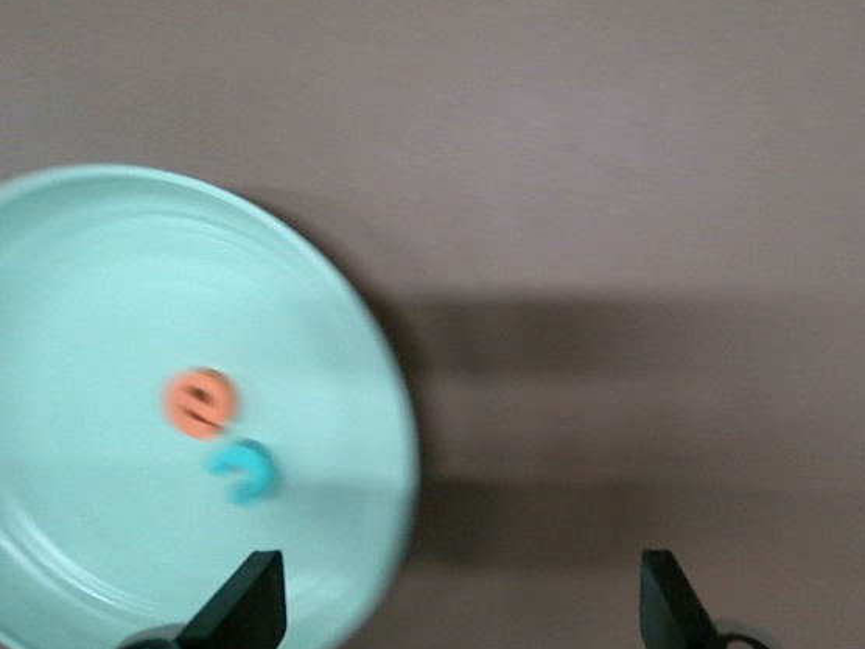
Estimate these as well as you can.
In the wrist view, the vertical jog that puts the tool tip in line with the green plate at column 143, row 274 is 7.9 centimetres up.
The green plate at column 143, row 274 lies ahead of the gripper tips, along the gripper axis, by 6.5 centimetres.
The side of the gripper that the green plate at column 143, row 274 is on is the left.
